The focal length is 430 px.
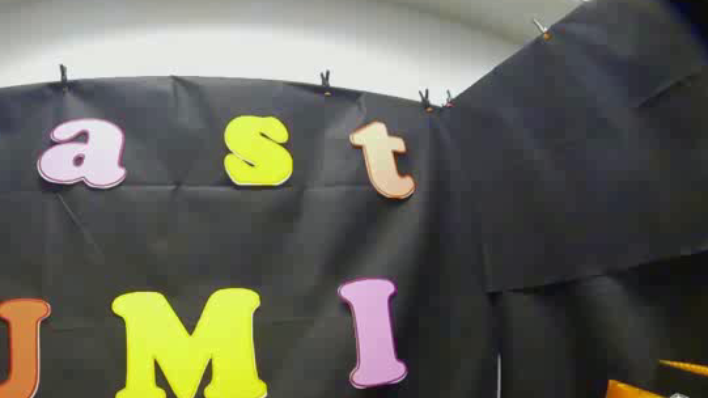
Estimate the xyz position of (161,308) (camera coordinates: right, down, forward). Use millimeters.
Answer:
(-424, 273, 826)

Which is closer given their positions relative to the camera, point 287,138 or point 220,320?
point 220,320

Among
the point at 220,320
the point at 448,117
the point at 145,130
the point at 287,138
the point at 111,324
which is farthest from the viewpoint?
the point at 448,117

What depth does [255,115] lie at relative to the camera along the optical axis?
1.21 meters

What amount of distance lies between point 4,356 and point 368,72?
1531 millimetres

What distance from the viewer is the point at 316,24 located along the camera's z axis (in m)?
1.65

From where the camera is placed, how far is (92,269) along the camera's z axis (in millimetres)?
802

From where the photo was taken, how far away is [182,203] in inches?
38.55

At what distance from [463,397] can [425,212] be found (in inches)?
23.71

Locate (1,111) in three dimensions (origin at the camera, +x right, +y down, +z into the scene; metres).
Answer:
(-0.932, -0.371, 0.881)

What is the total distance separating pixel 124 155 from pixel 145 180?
0.10 m

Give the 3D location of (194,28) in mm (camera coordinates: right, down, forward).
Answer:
(-496, -763, 1407)

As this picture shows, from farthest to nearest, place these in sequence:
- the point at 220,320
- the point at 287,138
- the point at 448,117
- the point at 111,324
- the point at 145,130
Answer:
the point at 448,117, the point at 287,138, the point at 145,130, the point at 220,320, the point at 111,324

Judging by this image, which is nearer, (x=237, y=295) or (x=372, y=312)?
(x=237, y=295)

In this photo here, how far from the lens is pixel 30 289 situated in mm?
705

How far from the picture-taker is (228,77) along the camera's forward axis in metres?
1.24

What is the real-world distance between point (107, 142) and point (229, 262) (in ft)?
1.64

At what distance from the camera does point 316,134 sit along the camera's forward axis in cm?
127.3

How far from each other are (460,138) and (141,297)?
1191 millimetres

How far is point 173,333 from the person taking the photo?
0.81 meters

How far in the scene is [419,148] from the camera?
142.5cm

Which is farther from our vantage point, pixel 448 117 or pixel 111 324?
pixel 448 117

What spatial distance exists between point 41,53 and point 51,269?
3.006 feet
